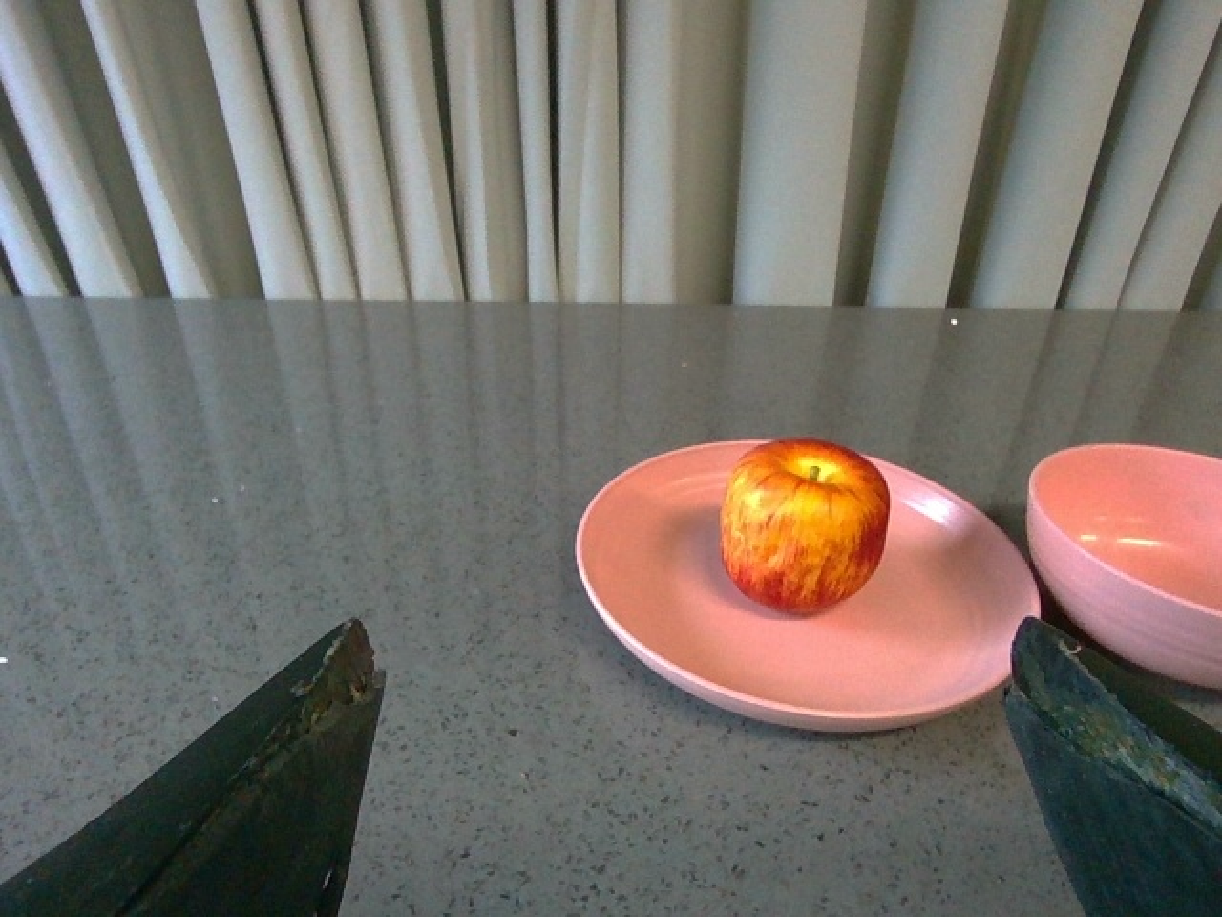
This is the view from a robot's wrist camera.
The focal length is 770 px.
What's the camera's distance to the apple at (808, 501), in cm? 29.3 centimetres
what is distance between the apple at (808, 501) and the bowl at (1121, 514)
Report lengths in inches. 7.2 inches
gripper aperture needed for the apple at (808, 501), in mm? 66 millimetres
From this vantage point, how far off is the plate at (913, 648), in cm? 30.8 centimetres
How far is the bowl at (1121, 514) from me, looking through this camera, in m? 0.363 metres
